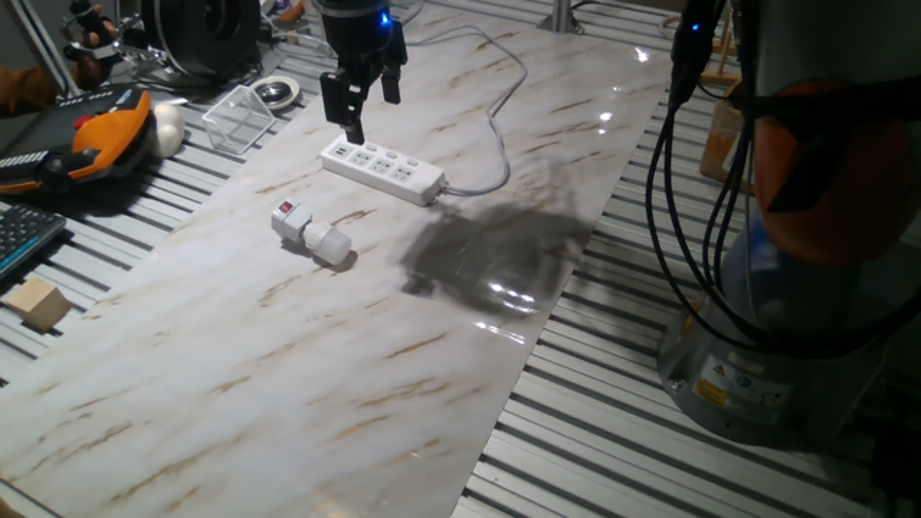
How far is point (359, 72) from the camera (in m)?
0.756
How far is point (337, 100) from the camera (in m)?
0.741
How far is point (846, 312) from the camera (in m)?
0.656
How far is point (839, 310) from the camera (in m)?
0.654
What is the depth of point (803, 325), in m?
0.655
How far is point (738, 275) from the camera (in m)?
0.687
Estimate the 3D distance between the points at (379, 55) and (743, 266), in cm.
46.8
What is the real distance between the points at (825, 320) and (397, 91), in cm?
55.6
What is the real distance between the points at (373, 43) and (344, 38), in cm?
3.2
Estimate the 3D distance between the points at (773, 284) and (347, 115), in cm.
49.2
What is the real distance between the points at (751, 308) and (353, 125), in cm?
48.6
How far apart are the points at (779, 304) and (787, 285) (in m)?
0.021
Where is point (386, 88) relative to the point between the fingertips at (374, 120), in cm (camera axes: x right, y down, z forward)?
1.3, -4.3, 1.2
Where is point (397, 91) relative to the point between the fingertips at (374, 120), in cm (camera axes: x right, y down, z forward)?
2.9, -3.9, 0.8
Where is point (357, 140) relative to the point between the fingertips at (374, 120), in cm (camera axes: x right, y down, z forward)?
-1.6, 3.2, -3.7
